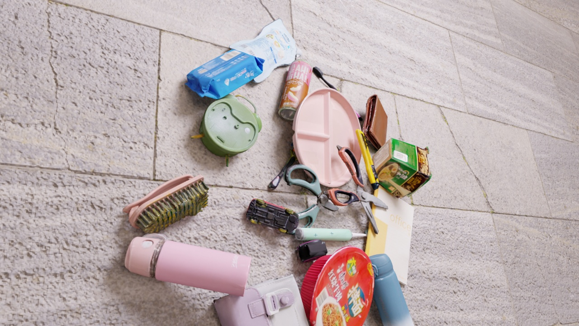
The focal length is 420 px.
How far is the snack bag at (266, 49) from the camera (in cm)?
98.7
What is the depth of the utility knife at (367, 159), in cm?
99.3
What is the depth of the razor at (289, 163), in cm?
91.5
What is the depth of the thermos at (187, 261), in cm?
69.1
